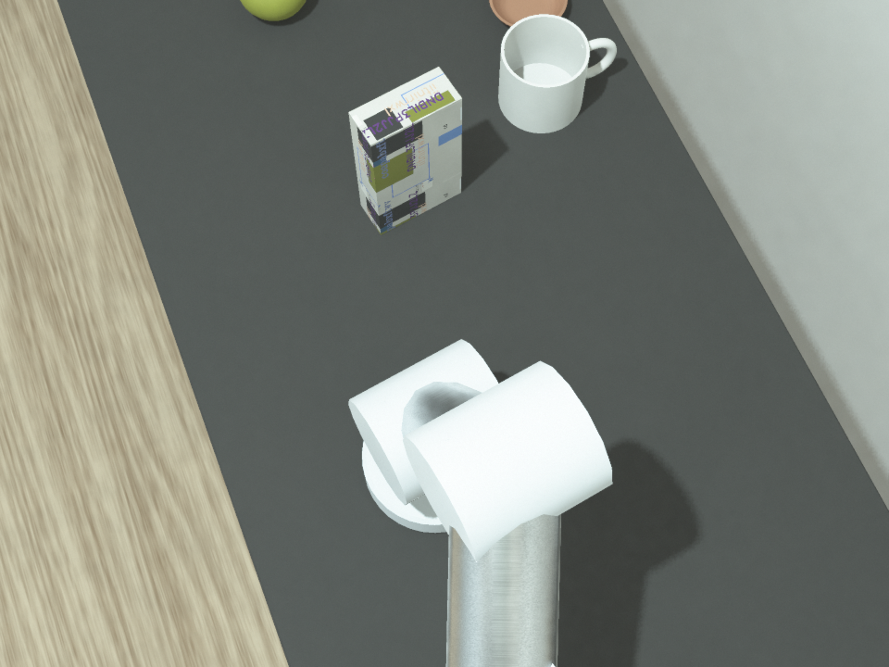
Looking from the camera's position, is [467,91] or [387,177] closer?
[387,177]

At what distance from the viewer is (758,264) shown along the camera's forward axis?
1.98m

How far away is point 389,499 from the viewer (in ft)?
3.77

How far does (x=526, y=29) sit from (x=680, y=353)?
0.37 m

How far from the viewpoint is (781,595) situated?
114.9 cm

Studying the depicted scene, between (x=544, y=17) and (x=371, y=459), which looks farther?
(x=544, y=17)

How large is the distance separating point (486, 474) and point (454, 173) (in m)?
0.50

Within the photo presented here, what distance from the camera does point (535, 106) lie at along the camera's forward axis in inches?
51.27

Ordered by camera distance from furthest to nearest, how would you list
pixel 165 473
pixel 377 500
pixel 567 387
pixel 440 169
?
pixel 165 473 > pixel 440 169 > pixel 377 500 > pixel 567 387

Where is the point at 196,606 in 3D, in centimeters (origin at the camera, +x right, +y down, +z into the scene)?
(-38.3, 42.2, 198.1)

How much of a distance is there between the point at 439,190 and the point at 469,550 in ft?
1.67

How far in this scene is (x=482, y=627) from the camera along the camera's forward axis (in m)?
0.86

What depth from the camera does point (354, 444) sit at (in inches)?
47.59

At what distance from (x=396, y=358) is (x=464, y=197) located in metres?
0.19

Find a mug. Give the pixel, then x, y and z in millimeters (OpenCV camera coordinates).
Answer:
(546, 63), at (110, -290, 1376)

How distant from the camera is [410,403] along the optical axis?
1.04 m

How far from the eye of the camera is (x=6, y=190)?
2282mm

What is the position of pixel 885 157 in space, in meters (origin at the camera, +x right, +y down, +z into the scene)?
(0.520, -0.207, 1.511)
